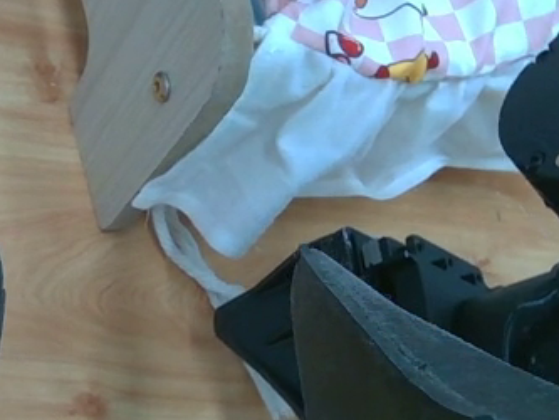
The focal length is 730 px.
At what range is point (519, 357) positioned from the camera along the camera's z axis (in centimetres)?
22.5

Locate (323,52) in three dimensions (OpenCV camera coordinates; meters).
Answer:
(0.015, -0.059, 0.277)

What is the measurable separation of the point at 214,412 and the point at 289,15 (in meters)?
0.182

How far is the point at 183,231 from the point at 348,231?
0.423 feet

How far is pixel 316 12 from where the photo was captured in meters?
0.276

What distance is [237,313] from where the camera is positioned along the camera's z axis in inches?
11.80

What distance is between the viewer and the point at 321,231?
417 mm

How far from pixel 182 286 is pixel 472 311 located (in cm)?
15.7

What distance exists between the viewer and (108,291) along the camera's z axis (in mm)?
336

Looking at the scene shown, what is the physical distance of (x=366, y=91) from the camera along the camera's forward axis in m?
0.291

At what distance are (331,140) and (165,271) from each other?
0.118 metres

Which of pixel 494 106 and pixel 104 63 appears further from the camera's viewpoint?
pixel 494 106

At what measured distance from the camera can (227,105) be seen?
10.25 inches

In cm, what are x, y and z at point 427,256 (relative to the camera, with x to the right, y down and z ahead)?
(4.8, 1.5, 25.5)

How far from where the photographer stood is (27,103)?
0.354 m

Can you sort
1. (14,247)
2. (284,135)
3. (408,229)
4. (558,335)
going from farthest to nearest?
1. (408,229)
2. (14,247)
3. (284,135)
4. (558,335)

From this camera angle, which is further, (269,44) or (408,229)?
(408,229)

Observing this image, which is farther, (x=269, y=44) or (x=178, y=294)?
(x=178, y=294)

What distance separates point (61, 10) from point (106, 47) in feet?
0.299

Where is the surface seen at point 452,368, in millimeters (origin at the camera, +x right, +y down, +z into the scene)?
(20, 19, 93)

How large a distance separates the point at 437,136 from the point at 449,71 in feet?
0.133

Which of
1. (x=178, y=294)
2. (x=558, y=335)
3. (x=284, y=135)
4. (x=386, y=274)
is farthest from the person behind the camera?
(x=178, y=294)

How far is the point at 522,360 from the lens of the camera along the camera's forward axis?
0.224m
